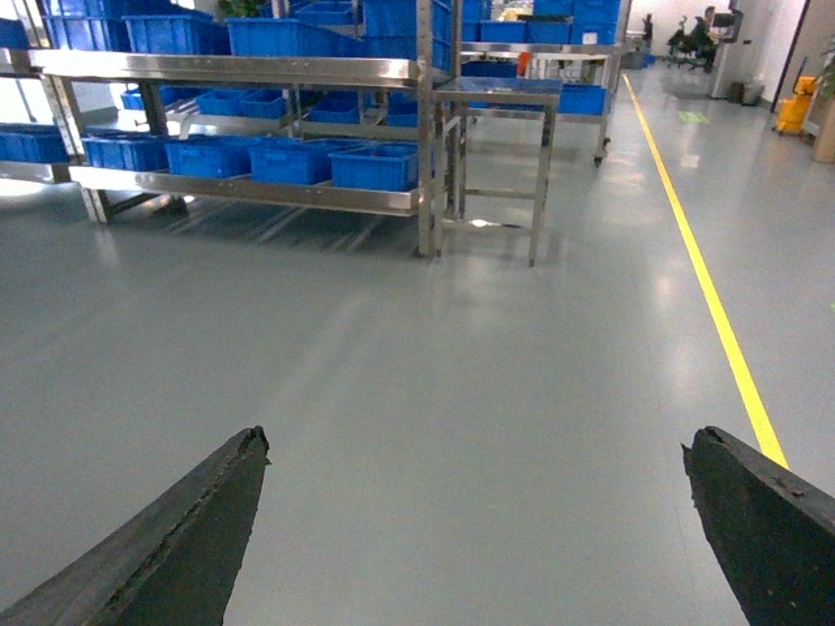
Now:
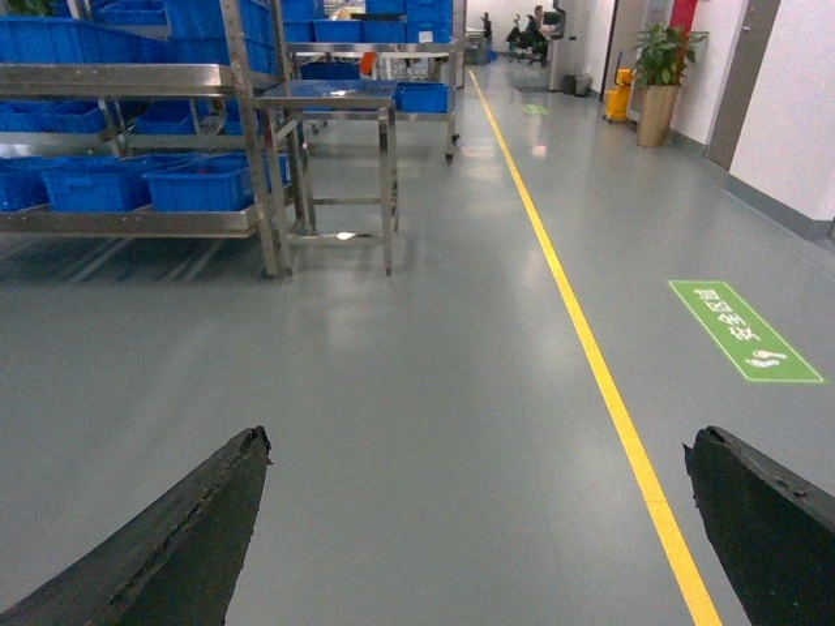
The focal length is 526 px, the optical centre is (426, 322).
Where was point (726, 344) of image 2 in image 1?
out of view
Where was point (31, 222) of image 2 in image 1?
[235, 188]
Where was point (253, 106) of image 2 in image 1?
[430, 98]
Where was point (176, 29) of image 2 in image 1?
[369, 28]
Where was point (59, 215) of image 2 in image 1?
[257, 184]
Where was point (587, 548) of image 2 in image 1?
hidden
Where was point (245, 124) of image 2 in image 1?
[422, 114]
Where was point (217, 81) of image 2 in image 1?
[404, 74]
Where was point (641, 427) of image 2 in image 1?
[785, 441]
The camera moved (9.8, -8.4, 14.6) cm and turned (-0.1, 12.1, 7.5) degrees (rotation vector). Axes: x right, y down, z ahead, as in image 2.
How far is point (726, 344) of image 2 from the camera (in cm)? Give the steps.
In image 1: out of view, so can't triangulate
Estimated depth ≈ 196.7 cm
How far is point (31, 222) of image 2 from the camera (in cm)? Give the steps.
In image 1: (235, 188)
Lens distortion: small
With the camera's turn undone = (235, 188) rotated by (0.1, -12.1, -7.5) degrees = (78, 209)
Parallax in x = 78 - 31 = 47 px
Pixels from centre = 78 - 426 = -348 px
Depth = (focal length * move right - pixels from centre * move ahead) / parallax = (526 * 9.8 - (-348) * 14.6) / 47 = (5154.8 - (-5080.8)) / 47 = 10235.6 / 47 = 217.8 cm
